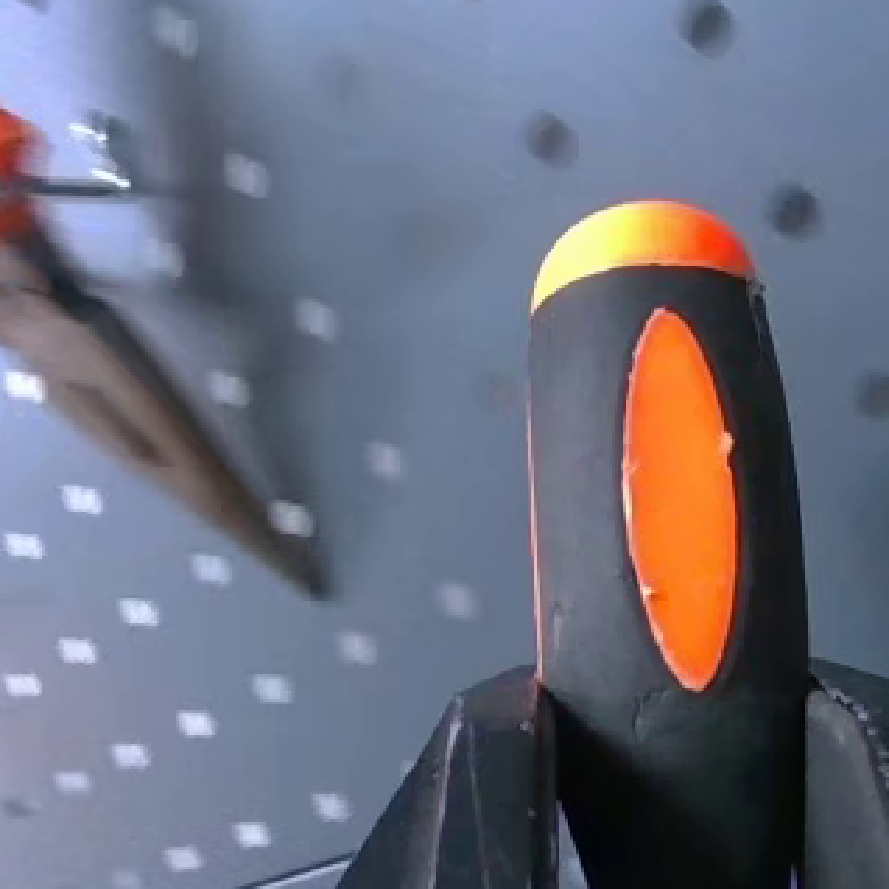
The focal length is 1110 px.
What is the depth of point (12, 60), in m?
0.18
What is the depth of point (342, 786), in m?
0.21
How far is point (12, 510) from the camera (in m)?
0.22
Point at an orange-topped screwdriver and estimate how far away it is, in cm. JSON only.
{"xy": [663, 473], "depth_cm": 8.8}
